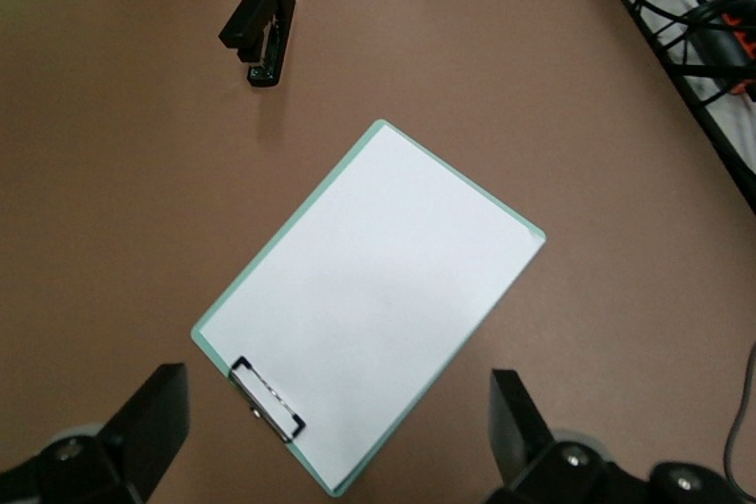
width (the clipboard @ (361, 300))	12.0 in
